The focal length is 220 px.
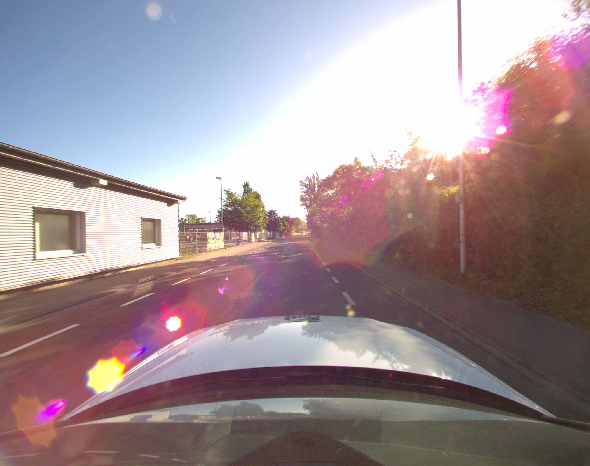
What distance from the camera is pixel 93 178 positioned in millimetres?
7753

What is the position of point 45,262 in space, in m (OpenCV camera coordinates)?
(-7.44, 0.90, 6.47)

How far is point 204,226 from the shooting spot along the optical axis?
71.1m

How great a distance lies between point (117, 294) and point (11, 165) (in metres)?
4.21

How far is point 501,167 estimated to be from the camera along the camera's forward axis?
16.5 feet

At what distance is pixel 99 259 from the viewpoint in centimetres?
816

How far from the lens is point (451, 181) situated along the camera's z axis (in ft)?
23.1

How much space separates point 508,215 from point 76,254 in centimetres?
1224

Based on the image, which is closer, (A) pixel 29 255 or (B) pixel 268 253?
(A) pixel 29 255

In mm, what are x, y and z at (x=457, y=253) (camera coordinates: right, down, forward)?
(4569, 629, 6377)

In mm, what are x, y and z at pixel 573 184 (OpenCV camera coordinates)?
(4687, -802, 3774)

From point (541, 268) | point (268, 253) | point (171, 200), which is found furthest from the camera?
point (268, 253)

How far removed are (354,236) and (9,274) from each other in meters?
17.7

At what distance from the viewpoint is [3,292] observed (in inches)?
222

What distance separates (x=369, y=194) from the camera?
50.0 feet

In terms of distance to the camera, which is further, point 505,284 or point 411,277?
point 411,277

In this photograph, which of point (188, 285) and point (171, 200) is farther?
point (171, 200)

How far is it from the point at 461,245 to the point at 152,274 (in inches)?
421

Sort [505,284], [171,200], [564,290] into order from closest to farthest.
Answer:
[564,290], [505,284], [171,200]

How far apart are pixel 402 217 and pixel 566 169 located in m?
5.33

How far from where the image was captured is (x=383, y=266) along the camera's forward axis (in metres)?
8.91

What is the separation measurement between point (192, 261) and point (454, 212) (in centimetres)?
1253

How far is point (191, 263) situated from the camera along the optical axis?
1196 cm
